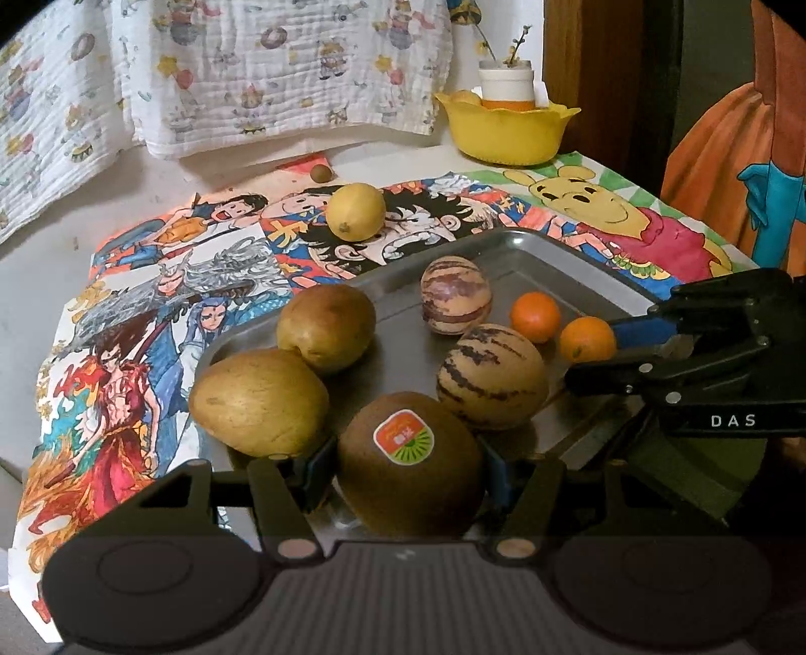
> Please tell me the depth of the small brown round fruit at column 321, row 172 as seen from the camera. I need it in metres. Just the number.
0.467
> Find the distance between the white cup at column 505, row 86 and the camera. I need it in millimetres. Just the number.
417
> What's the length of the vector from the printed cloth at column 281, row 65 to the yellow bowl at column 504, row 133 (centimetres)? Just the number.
31.8
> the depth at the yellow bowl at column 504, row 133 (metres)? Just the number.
0.439
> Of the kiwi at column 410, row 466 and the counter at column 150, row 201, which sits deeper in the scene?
counter
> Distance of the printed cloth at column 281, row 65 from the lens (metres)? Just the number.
0.369
